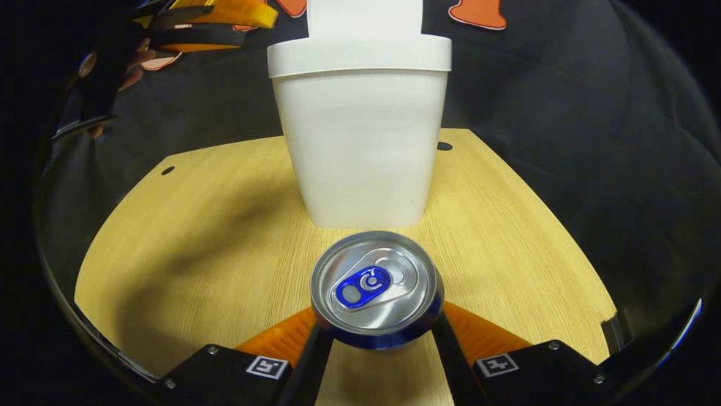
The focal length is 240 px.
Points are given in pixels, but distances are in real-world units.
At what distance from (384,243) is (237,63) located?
63.7 cm

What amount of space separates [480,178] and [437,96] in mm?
261

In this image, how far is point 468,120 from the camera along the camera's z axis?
613 millimetres

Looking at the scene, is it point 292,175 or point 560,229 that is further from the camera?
point 292,175

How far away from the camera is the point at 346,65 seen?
180 mm

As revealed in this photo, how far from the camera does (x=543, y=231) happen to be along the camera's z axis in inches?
11.04

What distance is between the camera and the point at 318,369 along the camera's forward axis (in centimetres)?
7.4

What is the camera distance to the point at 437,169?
0.44 m

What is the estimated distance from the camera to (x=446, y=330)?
86 mm

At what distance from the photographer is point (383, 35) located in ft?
0.52

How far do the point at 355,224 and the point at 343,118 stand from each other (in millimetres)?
164

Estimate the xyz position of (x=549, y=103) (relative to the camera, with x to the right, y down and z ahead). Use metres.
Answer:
(0.516, -0.320, 0.434)

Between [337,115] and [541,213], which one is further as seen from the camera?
[541,213]

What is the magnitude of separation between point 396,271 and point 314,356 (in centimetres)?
5.5

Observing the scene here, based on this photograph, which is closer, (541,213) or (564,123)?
(541,213)

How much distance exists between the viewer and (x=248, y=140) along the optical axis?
656mm

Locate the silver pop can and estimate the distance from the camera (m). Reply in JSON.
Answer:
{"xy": [375, 289], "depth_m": 0.081}

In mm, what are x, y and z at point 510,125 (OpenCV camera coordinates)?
(448, -270, 567)
